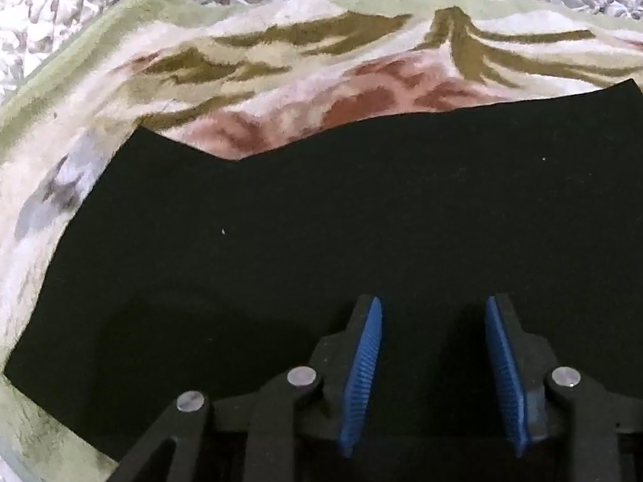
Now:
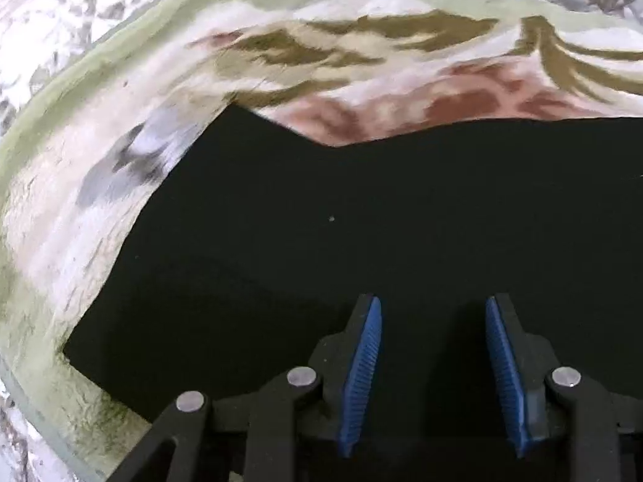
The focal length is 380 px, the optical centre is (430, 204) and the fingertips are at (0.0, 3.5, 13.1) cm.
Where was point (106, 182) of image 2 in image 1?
[35, 214]
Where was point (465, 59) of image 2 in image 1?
[371, 58]
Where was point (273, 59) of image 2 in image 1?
[182, 79]
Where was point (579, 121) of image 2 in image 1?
[478, 108]
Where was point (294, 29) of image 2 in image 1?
[204, 46]
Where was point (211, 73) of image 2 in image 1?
[125, 99]
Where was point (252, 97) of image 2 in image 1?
[159, 119]
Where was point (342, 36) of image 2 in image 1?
[249, 48]
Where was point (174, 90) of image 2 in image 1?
[95, 119]
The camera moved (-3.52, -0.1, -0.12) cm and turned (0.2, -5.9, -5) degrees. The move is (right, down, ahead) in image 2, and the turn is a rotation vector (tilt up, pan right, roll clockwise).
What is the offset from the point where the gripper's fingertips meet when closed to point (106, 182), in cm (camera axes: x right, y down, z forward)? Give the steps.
Match in image 1: (35, 214)
Lens distortion: too large to triangulate
Depth ≈ 14.8 cm
Right of the camera ≈ -17.4 cm
Down from the camera ≈ -1.2 cm
From the fingertips = (right, down, depth) - fingertips = (-17.4, -1.2, 14.8) - (0.0, 3.5, 13.1) = (-17.4, -4.7, 1.7) cm
Between the fingers? no
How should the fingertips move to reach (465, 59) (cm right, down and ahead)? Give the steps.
Match in image 1: (371, 58)
Lens distortion: too large to triangulate
Depth ≈ 28.9 cm
Right of the camera ≈ 2.8 cm
Down from the camera ≈ -11.7 cm
From the fingertips = (right, down, depth) - fingertips = (2.8, -11.7, 28.9) - (0.0, 3.5, 13.1) = (2.8, -15.2, 15.8) cm
Between the fingers? no
